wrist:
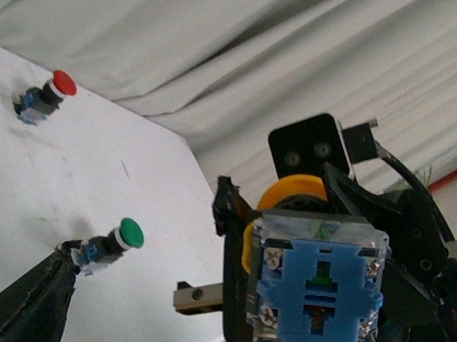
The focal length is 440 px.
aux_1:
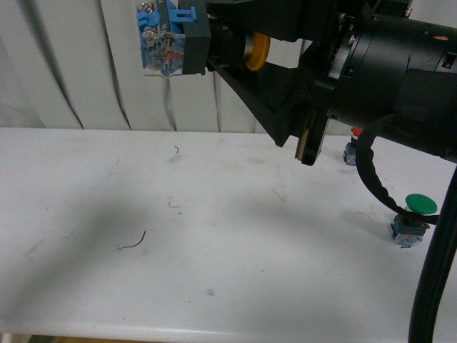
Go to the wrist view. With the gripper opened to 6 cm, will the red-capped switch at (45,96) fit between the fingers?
Yes
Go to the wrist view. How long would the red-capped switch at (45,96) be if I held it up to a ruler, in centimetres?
8.3 cm
